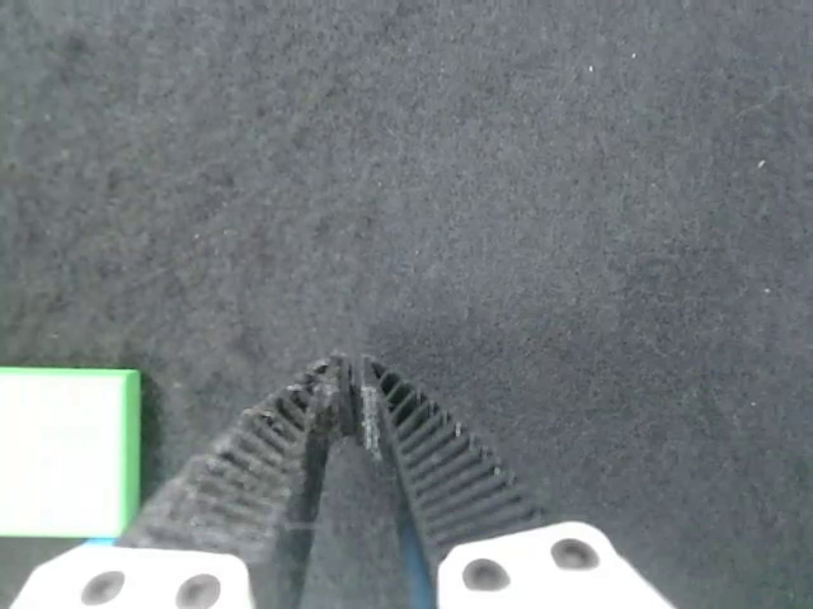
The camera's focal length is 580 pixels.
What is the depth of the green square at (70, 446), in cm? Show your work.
True size ≈ 3.5 cm
Edge pixels: (70, 368), (70, 537)
Size in pixels = 537 − 368 = 169 px
Depth = focal length × true size ÷ size in pixels = 580 × 3.5 ÷ 169 = 12.0 cm
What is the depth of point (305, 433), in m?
0.099
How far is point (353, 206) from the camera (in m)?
0.134
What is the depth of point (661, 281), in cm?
13.8
